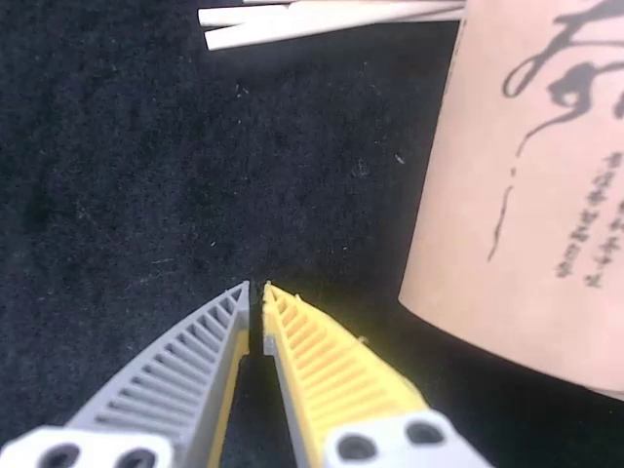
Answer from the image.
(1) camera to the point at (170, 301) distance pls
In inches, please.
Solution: 5.3 inches.
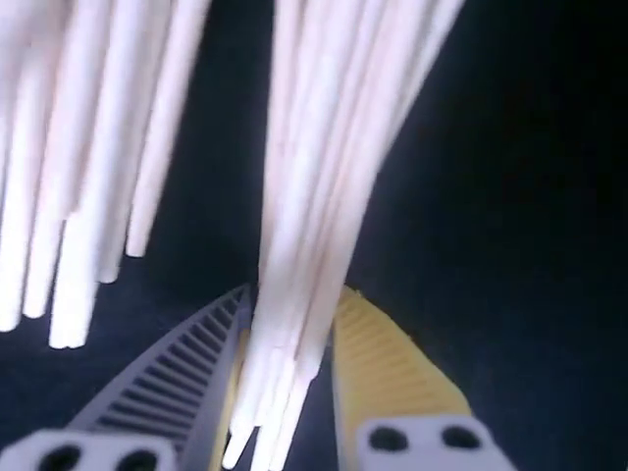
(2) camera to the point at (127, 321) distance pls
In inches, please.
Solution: 5.0 inches.
